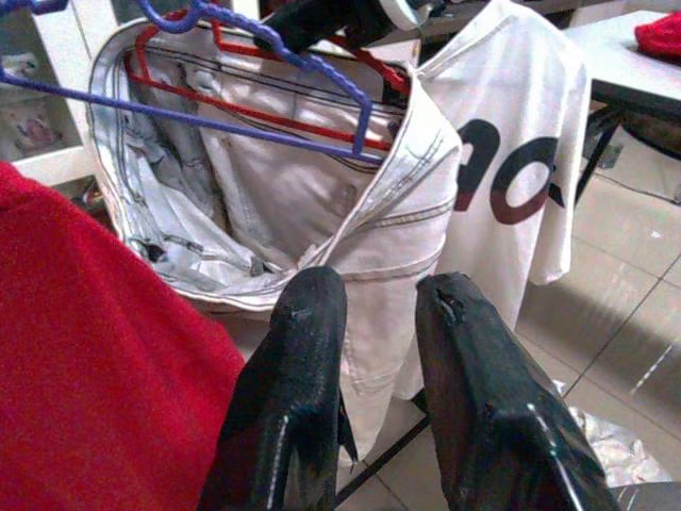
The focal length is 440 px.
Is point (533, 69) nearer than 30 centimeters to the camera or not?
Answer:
No.
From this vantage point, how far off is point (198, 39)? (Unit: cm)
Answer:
Approximately 34.2 centimeters.
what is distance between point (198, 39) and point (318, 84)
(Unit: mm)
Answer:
Looks like 107 millimeters.
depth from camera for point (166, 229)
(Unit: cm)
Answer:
41.3 centimeters.
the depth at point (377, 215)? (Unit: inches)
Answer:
It's 12.5 inches away.
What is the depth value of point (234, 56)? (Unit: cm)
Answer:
About 34.1 centimeters.
